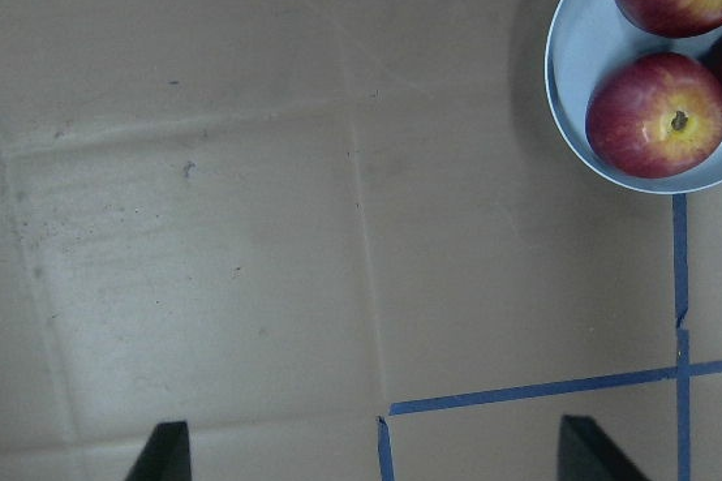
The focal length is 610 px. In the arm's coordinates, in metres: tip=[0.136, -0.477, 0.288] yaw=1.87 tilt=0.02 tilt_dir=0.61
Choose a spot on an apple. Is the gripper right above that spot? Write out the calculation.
Apple: at (657, 114)
Spot straight below the gripper: (343, 247)
Error right in the image ≈ 0.189 m
Error up in the image ≈ 0.090 m
Image right, in the arm's axes = (cos(yaw), sin(yaw)) = (cos(1.87), sin(1.87)) = (-0.295, 0.956)
Image up, in the arm's axes = (-sin(yaw), cos(yaw)) = (-0.956, -0.295)
Move = error right * image right + error up * image up = 0.189 * (-0.295, 0.956) + 0.090 * (-0.956, -0.295) = (-0.142, 0.154) m
Goal = tip + move = (0.136, -0.477) + (-0.142, 0.154) = (-0.006, -0.323) m
Length of the move = sqrt((-0.142)^2 + 0.154^2) = 0.209 m
Lined up (within 0.02 m)? 0.209 >= 0.02, so no
